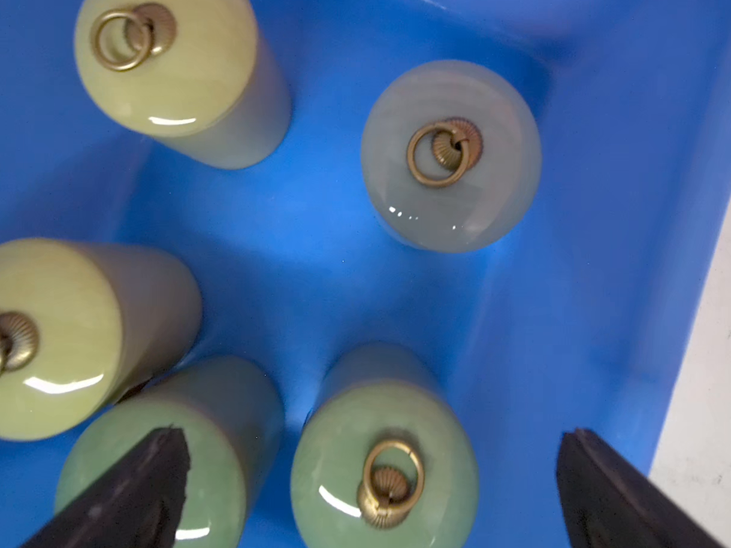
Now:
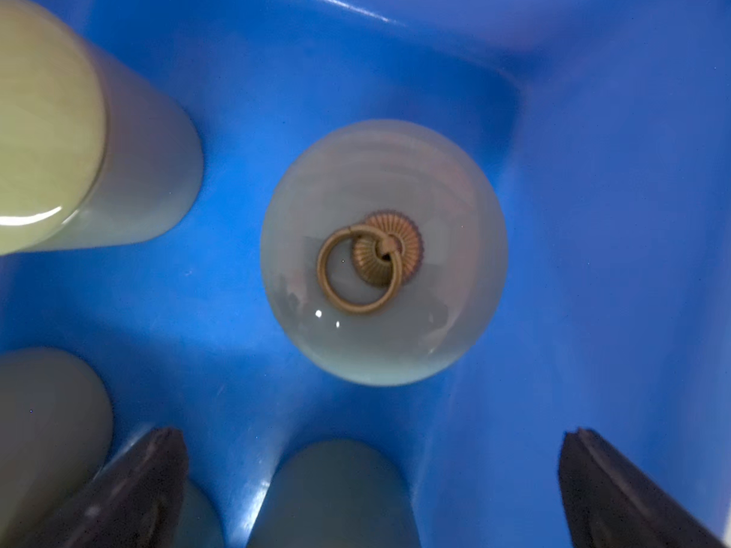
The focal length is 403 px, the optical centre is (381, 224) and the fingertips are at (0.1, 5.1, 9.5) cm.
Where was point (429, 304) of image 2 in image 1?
[484, 186]
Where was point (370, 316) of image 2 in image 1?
[443, 189]
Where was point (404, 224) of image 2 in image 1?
[470, 128]
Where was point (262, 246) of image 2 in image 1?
[364, 142]
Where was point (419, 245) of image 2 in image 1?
[480, 142]
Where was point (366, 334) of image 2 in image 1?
[439, 204]
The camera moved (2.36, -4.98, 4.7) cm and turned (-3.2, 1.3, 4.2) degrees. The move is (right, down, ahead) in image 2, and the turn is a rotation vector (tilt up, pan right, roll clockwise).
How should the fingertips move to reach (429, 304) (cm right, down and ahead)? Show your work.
Same point in image 1: (484, 186)
Lens distortion: small
Corrected for the turn = (484, 186) rotated by (3.2, -1.3, -4.2) degrees = (471, 156)
Shift in y = 156 - 304 = -148 px
Pixels from centre = 156 - 224 = -68 px
Depth = (focal length * move down - pixels from centre * move ahead) / shift = (403 * (-4.98) - (-68) * 4.7) / (-148) = (-2006.94 - (-319.6)) / (-148) = -1687.34 / (-148) = 11.4 cm
Right of the camera: about 1.4 cm
Down from the camera: about 2.1 cm
Offset = (right, down, depth) - fingertips = (1.4, 2.1, 11.4) - (0.1, 5.1, 9.5) = (1.3, -3.0, 1.9) cm
Would the fingertips close on that exact spot? no
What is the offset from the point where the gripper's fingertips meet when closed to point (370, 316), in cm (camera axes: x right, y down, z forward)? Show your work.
Same point in image 1: (443, 189)
Lens distortion: small
Corrected for the turn = (443, 189) rotated by (3.2, -1.3, -4.2) degrees = (430, 162)
Shift in y = 162 - 316 = -154 px
Pixels from centre = 162 - 224 = -62 px
Depth = (focal length * move down - pixels from centre * move ahead) / shift = (403 * (-4.98) - (-62) * 4.7) / (-154) = (-2006.94 - (-291.4)) / (-154) = -1715.54 / (-154) = 11.1 cm
Right of the camera: about -0.3 cm
Down from the camera: about 2.4 cm
Offset = (right, down, depth) - fingertips = (-0.3, 2.4, 11.1) - (0.1, 5.1, 9.5) = (-0.4, -2.7, 1.6) cm
Would the fingertips close on that exact spot? no
